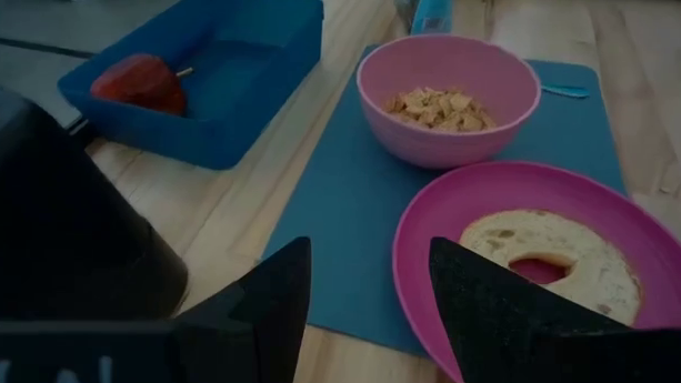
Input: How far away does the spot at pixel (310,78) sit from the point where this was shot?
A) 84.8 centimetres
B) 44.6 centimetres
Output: B
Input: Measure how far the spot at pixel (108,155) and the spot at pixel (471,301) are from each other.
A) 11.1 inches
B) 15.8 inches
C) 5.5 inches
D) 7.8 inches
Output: B
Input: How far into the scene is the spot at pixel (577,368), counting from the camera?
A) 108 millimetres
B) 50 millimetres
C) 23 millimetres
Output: B
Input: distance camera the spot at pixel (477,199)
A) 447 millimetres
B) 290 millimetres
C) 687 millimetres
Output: B
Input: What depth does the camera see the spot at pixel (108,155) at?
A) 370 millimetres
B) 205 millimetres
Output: A
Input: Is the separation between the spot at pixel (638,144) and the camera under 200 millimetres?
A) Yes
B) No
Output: B
